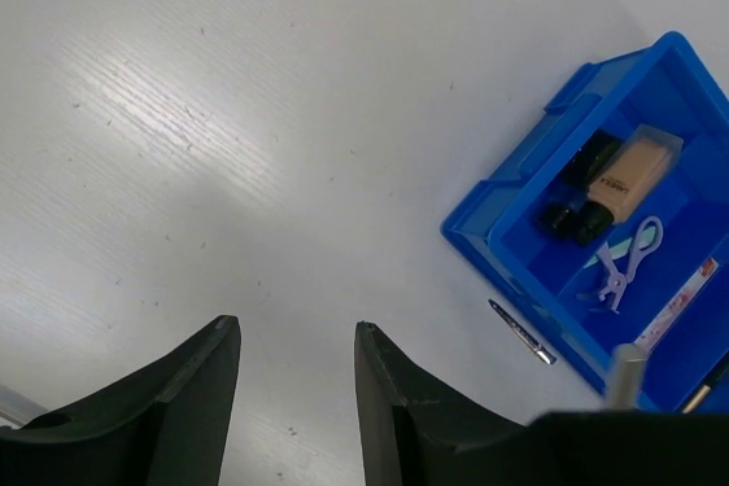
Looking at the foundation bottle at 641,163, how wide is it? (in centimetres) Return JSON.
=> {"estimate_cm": 3.3}
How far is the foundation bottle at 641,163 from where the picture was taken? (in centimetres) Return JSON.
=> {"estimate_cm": 36.6}
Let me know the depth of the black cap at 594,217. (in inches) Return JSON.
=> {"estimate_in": 14.6}
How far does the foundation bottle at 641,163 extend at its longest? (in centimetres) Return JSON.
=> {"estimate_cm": 9.9}
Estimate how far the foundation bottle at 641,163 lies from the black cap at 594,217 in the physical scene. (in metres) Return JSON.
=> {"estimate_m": 0.050}
